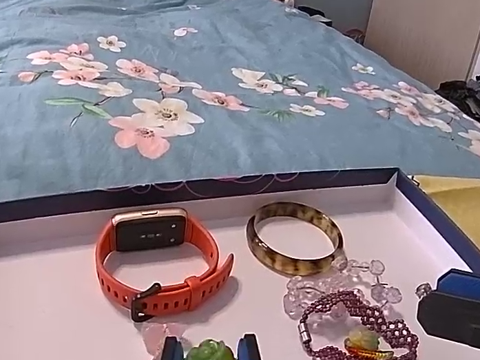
Q1. Someone sees this photo reflected in a mirror. Which half, left or right, should they look at to find the part of the shallow white-lined tray at (48, 352)?
A1. Right

Q2. If the orange smartwatch were pushed directly toward the centre of the photo, which way would it move in the image, right or left?
A2. Right

Q3. If the wrist turned the camera toward the orange smartwatch, would it be turning right or left?
A3. Left

